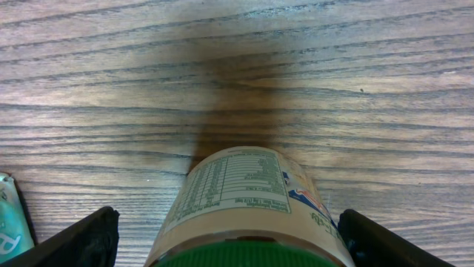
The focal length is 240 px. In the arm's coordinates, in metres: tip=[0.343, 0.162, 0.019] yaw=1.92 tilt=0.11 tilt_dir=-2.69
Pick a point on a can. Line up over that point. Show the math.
Can: pixel (249, 202)
Going straight down, the gripper lands at: (235, 186)
Offset right in the image ~ 0.005 m
Offset up in the image ~ 0.022 m (as if seen from straight overhead; perspective puts the point's pixel below the landing spot)
Image right, in the arm's axes = (cos(yaw), sin(yaw)) = (cos(1.92), sin(1.92)) = (-0.342, 0.940)
Image up, in the arm's axes = (-sin(yaw), cos(yaw)) = (-0.940, -0.342)
Move = offset right * image right + offset up * image up = 0.005 * (-0.342, 0.940) + 0.022 * (-0.940, -0.342) = (-0.022, -0.003) m
Target = tip + move = (0.343, 0.162) + (-0.022, -0.003) = (0.321, 0.159) m
Distance to move = sqrt((-0.022)**2 + (-0.003)**2) = 0.022 m
Lined up before moving (within 0.02 m)? 0.022 >= 0.02, so no
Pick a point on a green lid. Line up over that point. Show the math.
Green lid: pixel (235, 253)
Going straight down, the gripper lands at: (235, 186)
Offset right in the image ~ 0.001 m
Offset up in the image ~ 0.018 m (as if seen from straight overhead; perspective puts the point's pixel below the landing spot)
Image right, in the arm's axes = (cos(yaw), sin(yaw)) = (cos(1.92), sin(1.92)) = (-0.342, 0.940)
Image up, in the arm's axes = (-sin(yaw), cos(yaw)) = (-0.940, -0.342)
Move = offset right * image right + offset up * image up = 0.001 * (-0.342, 0.940) + 0.018 * (-0.940, -0.342) = (-0.017, -0.005) m
Target = tip + move = (0.343, 0.162) + (-0.017, -0.005) = (0.326, 0.157) m
Distance to move = sqrt((-0.017)**2 + (-0.005)**2) = 0.018 m
Lined up before moving (within 0.02 m)? 0.018 < 0.02, so yes
